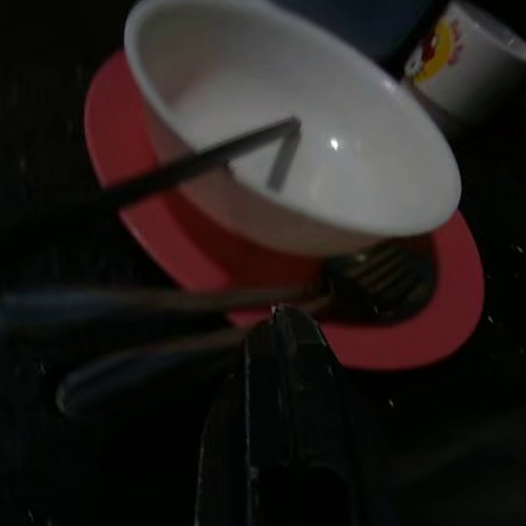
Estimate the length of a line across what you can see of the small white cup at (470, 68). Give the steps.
Physical span ≈ 7.5 cm
Edge pixels: (434, 28), (499, 100)
Apparent span = √((499 - 434)² + (100 - 28)²) = 97 px
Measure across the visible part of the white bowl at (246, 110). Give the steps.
Physical span ≈ 13.2 cm
Edge pixels: (125, 29), (427, 230)
Apparent span = √((427 - 125)² + (230 - 29)²) = 363 px
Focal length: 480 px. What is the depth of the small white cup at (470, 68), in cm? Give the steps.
Depth = focal length · physical span / apparent span = 480 · 7.5 / 97 = 37.1 cm
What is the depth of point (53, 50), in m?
0.235
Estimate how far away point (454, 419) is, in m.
0.197
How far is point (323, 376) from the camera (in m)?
0.076
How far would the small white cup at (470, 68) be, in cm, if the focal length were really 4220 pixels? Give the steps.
Depth = focal length · physical span / apparent span = 4220 · 7.5 / 97 = 326.3 cm
